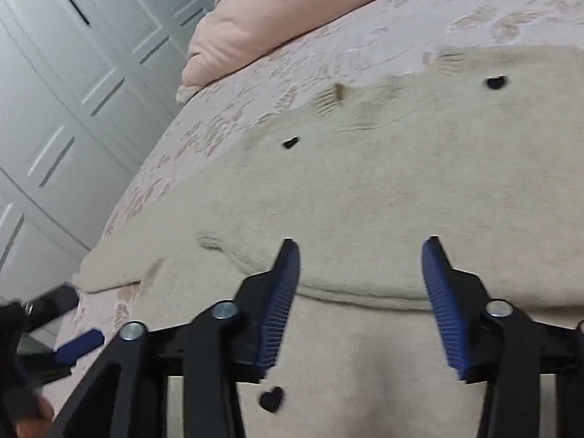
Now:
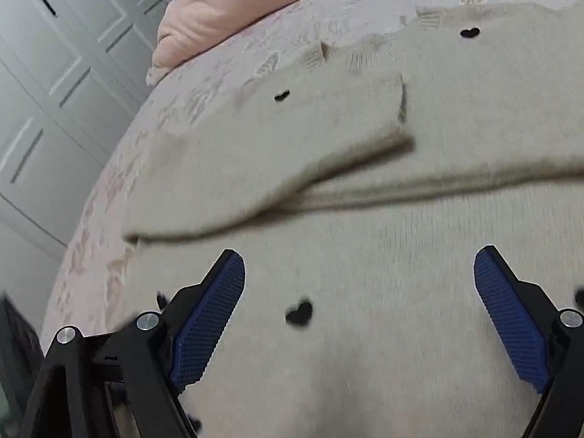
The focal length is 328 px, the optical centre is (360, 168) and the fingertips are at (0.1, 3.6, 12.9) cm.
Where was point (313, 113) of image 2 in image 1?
[315, 173]
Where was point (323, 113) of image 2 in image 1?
[324, 174]
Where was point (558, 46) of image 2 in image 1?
out of view
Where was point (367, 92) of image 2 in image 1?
[373, 154]
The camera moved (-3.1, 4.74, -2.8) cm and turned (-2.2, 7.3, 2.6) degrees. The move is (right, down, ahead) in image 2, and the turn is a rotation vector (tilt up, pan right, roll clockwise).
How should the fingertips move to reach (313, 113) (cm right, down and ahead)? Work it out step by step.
Match in image 1: (315, 173)
Lens distortion: small
With the camera's turn undone = (315, 173) rotated by (2.2, -7.3, -2.6) degrees = (271, 163)
Disparity in y = 163 − 113 = 50 px
Pixels from centre = 163 − 168 = -5 px
Depth = (focal length × move down − pixels from centre × move ahead) / disparity = (328 × 4.74 − (-5) × (-2.8)) / 50 = (1554.72 − 14) / 50 = 1540.72 / 50 = 30.8 cm
Right of the camera = (x − centre x) × depth / focal length = (313 − 360) × 30.8 / 328 = -4.4 cm
Down from the camera = (y − centre y) × depth / focal length = (113 − 168) × 30.8 / 328 = -5.2 cm
Offset = (right, down, depth) − fingertips = (-4.4, -5.2, 30.8) − (0.1, 3.6, 12.9) = (-4.5, -8.8, 17.9) cm
If I closed now, would that point be between the fingertips? no
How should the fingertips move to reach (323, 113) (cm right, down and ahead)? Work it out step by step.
Match in image 1: (324, 174)
Lens distortion: small
With the camera's turn undone = (324, 174) rotated by (2.2, -7.3, -2.6) degrees = (281, 164)
Disparity in y = 164 − 113 = 51 px
Pixels from centre = 164 − 168 = -4 px
Depth = (focal length × move down − pixels from centre × move ahead) / disparity = (328 × 4.74 − (-4) × (-2.8)) / 51 = (1554.72 − 11.2) / 51 = 1543.52 / 51 = 30.3 cm
Right of the camera = (x − centre x) × depth / focal length = (323 − 360) × 30.3 / 328 = -3.4 cm
Down from the camera = (y − centre y) × depth / focal length = (113 − 168) × 30.3 / 328 = -5.1 cm
Offset = (right, down, depth) − fingertips = (-3.4, -5.1, 30.3) − (0.1, 3.6, 12.9) = (-3.5, -8.7, 17.4) cm
If I closed now, would that point be between the fingertips? no
